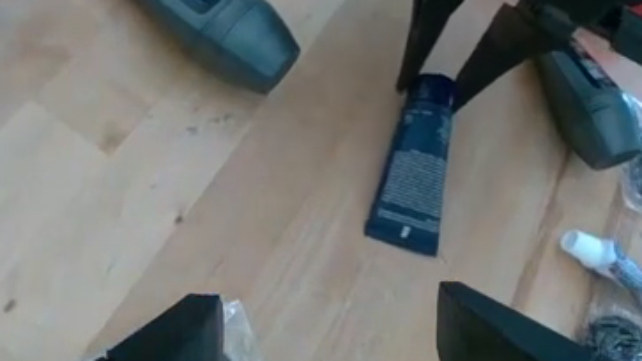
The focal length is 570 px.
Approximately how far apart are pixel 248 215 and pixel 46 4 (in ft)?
0.49

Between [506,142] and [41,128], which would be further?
[506,142]

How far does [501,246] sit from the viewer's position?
1.195ft

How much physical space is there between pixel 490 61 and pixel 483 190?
0.269 ft

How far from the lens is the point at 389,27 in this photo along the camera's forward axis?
0.39 meters

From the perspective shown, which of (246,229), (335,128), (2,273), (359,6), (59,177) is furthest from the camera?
(359,6)

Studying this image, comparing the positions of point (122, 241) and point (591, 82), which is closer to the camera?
point (122, 241)

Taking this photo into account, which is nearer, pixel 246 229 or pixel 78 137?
pixel 78 137

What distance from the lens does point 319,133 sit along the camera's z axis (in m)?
0.33

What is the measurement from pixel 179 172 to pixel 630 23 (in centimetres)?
24.8

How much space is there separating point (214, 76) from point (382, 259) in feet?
0.45

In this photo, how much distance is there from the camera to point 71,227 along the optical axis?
25.7 cm

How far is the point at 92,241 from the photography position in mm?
259

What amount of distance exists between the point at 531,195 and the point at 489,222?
0.04 meters

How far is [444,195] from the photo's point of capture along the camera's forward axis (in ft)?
1.18

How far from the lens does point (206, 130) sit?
303mm

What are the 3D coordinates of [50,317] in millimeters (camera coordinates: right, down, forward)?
(-119, 60, 240)

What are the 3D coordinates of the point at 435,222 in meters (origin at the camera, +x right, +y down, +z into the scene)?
(0.065, 0.024, 0.337)

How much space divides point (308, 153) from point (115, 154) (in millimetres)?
106

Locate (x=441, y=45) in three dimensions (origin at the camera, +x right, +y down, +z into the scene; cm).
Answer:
(8.0, -9.1, 40.0)

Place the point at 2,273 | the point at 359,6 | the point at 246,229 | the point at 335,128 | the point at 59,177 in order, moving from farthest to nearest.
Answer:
1. the point at 359,6
2. the point at 335,128
3. the point at 246,229
4. the point at 59,177
5. the point at 2,273

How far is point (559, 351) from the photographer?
0.08 metres

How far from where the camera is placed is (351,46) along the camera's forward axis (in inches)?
14.37
